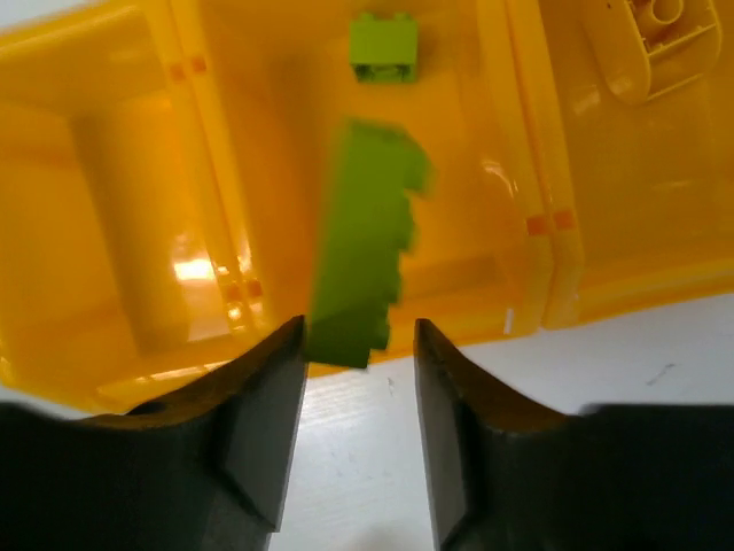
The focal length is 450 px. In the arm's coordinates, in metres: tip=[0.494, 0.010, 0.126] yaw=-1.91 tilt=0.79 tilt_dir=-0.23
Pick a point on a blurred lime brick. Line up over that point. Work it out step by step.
Blurred lime brick: at (365, 246)
Going straight down, the gripper lands at: (360, 329)
Error right in the picture ≈ 0.003 m
Error up in the picture ≈ 0.028 m
Picture right, in the arm's axes = (cos(yaw), sin(yaw)) = (cos(-1.91), sin(-1.91)) = (-0.333, -0.943)
Picture up, in the arm's axes = (-sin(yaw), cos(yaw)) = (0.943, -0.333)
Move = error right × picture right + error up × picture up = 0.003 × (-0.333, -0.943) + 0.028 × (0.943, -0.333) = (0.025, -0.012) m
New position = tip + move = (0.494, 0.010) + (0.025, -0.012) = (0.519, -0.002) m
Length of the move = √(0.025² + (-0.012)²) = 0.028 m
Already lined up (within 0.02 m)? 0.028 ≥ 0.02, so no
